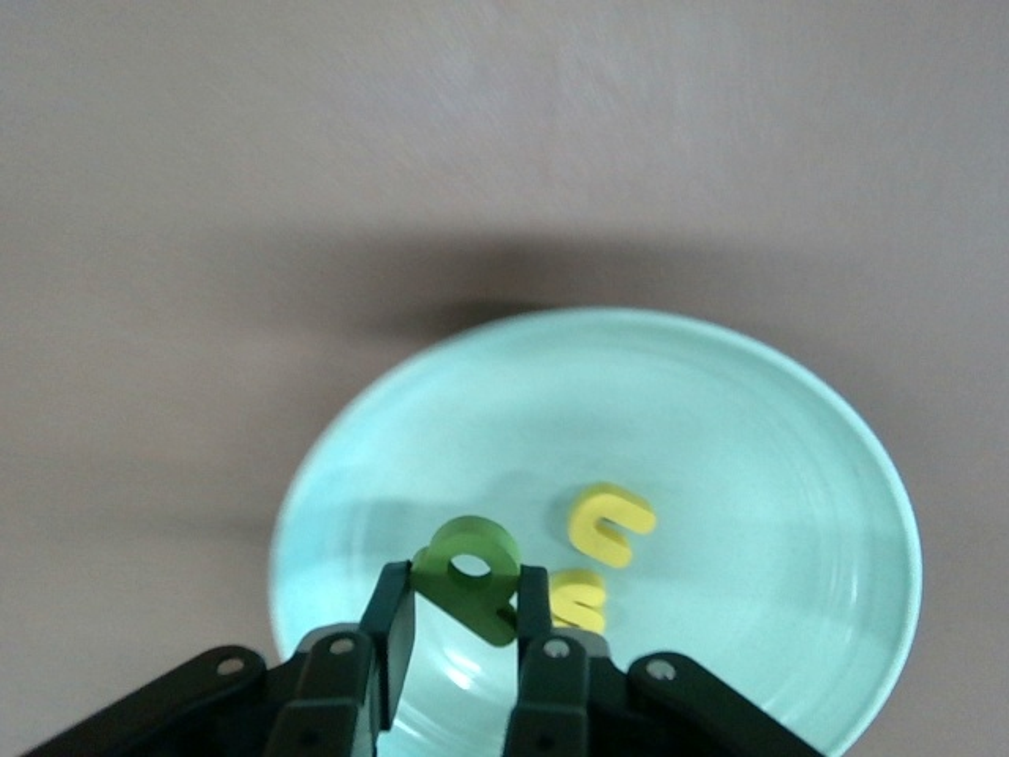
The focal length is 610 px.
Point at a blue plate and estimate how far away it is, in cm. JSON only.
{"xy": [776, 574], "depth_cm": 20.2}
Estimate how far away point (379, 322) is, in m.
0.19
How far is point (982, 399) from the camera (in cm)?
18.7
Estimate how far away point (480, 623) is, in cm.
14.7
